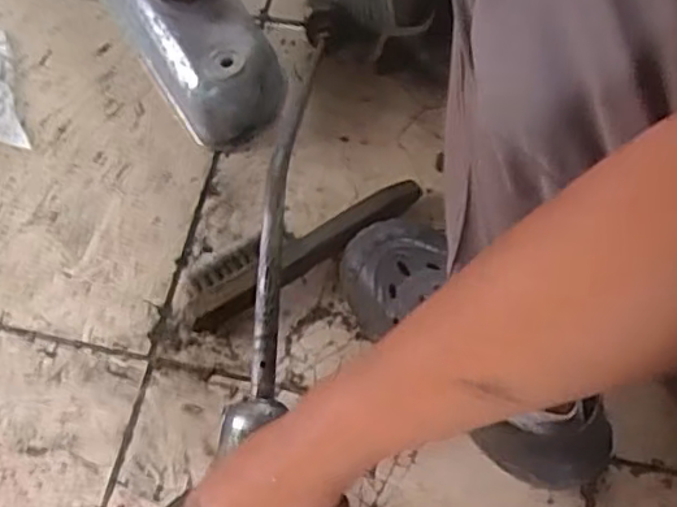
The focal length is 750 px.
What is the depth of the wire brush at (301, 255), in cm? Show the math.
Edges: (183, 319), (412, 180)
Physical span parallel to the image plane ≈ 25.2 cm
Span in the image = √((412 − 183)² + (319 − 180)²) = 268 px
Distance = focal length × physical span ÷ span in the image = 750 × 25.2 ÷ 268 = 70.5 cm
